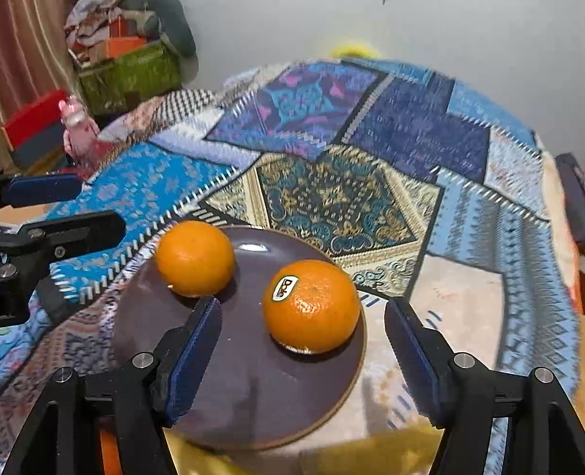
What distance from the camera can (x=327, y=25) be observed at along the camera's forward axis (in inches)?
41.49

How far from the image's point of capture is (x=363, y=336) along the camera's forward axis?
0.208 metres

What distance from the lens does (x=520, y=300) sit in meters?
0.210

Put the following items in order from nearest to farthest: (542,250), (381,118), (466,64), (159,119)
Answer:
(542,250), (381,118), (159,119), (466,64)

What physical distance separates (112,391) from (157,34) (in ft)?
5.552

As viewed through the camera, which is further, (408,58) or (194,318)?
(408,58)

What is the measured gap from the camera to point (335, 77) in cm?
47.5

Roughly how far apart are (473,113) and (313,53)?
1016 mm

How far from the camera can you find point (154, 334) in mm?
207

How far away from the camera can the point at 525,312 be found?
0.639 feet

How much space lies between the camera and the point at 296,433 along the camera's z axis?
0.156 meters

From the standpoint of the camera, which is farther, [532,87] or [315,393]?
[532,87]

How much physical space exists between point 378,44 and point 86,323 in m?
1.355

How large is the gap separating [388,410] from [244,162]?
0.332m

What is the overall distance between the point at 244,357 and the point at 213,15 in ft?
5.198

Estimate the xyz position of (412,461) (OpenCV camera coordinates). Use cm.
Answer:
(7.0, 13.6, 12.8)

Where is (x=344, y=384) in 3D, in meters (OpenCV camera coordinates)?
(0.035, 0.101, 0.183)

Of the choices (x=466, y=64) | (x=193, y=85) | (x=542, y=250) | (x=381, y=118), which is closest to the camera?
(x=542, y=250)

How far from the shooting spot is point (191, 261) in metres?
0.212

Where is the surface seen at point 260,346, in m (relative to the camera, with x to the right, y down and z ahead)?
(-0.024, 0.082, 0.211)

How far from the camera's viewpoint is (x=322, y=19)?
1039 millimetres

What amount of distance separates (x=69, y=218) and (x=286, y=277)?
13.8 centimetres

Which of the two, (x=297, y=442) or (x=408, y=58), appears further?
(x=408, y=58)
